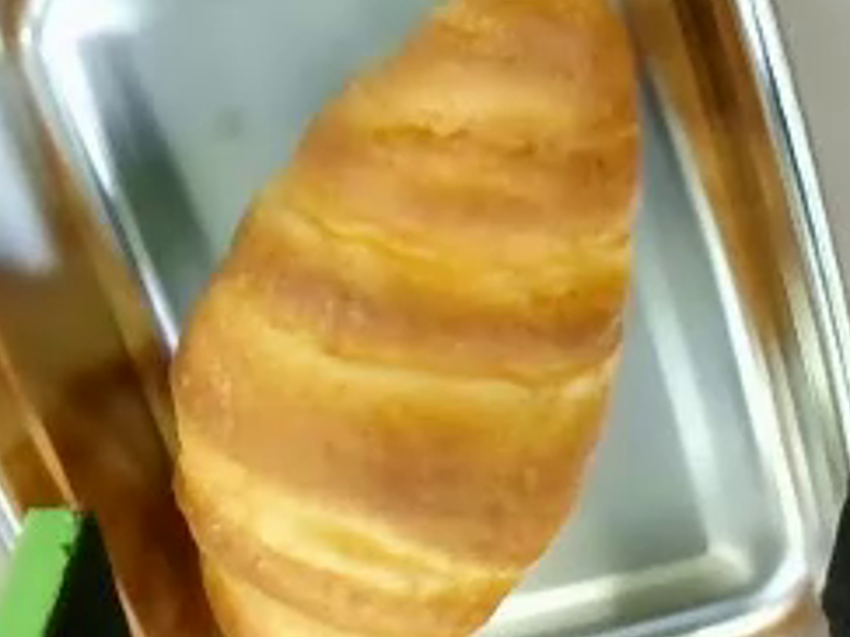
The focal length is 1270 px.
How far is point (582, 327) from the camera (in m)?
0.18
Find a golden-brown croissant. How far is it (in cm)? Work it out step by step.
Pixel: (414, 323)
Opposite edges: (236, 238), (601, 438)
Span in pixels = √((601 − 236)² + (438 − 238)²) = 416 px
True span ≈ 6.2 cm
Distance = focal length × true span ÷ span in pixels = 1270 × 6.2 ÷ 416 = 18.9 cm
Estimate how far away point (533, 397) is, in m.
0.18
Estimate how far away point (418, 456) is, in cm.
17.7
